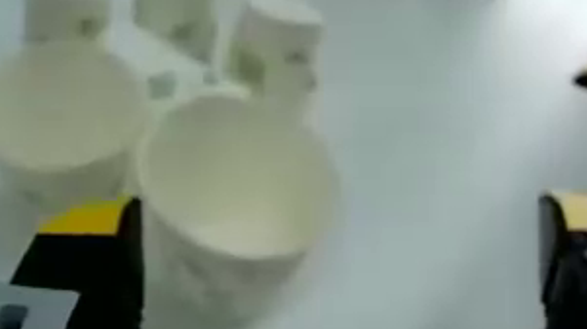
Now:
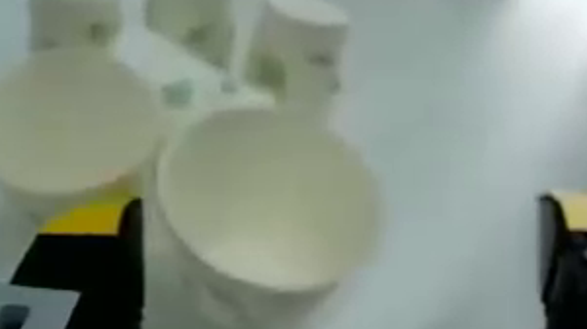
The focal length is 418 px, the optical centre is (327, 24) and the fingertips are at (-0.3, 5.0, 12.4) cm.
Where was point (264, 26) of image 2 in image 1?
[243, 24]
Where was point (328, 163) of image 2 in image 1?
[293, 148]
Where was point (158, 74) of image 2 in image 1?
[145, 67]
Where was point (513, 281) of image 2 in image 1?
[501, 280]
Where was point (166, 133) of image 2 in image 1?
[148, 119]
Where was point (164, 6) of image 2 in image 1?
[152, 4]
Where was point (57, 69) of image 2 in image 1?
[50, 60]
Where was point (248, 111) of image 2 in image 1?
[224, 101]
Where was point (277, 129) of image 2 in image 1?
[250, 117]
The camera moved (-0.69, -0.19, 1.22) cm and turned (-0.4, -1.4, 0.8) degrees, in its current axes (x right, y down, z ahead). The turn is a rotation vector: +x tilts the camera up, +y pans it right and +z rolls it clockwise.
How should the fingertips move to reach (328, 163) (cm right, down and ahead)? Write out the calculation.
In image 1: (293, 148)
Lens distortion: too large to triangulate
Depth by eye ~ 13.9 cm
Right of the camera ~ 0.0 cm
Down from the camera ~ 4.8 cm
Offset = (right, down, depth) - fingertips = (0.0, 4.8, 13.9) - (-0.3, 5.0, 12.4) = (0.3, -0.2, 1.5) cm
If I closed now, would that point be between the fingertips? maybe
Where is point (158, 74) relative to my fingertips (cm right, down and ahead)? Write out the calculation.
In image 1: (145, 67)
Lens distortion: too large to triangulate
Depth by eye ~ 18.3 cm
Right of the camera ~ -7.9 cm
Down from the camera ~ 2.3 cm
Offset = (right, down, depth) - fingertips = (-7.9, 2.3, 18.3) - (-0.3, 5.0, 12.4) = (-7.6, -2.7, 5.9) cm
If I closed now, would that point be between the fingertips? no
